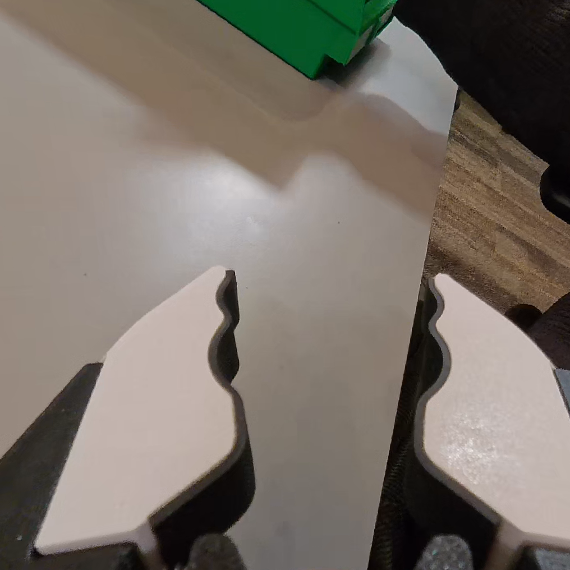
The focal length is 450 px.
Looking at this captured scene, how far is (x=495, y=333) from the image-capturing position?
9.5cm

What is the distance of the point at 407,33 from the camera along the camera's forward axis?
0.512 meters

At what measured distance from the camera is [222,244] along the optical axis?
240 mm

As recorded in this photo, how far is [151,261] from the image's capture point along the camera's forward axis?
219 mm

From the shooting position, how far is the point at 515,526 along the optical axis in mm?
58

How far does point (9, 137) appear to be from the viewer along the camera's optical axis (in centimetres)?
23.1

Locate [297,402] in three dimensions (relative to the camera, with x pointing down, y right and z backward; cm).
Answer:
(5.3, 0.7, -20.2)

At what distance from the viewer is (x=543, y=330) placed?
0.288m

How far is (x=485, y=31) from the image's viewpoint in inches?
12.54

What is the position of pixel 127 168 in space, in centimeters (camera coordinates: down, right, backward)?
(-5.8, -7.8, -24.6)

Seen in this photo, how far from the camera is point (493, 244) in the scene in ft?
5.482

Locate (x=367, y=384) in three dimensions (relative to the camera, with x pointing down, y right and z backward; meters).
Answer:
(0.050, 0.043, -0.221)

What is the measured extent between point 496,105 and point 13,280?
0.341 metres
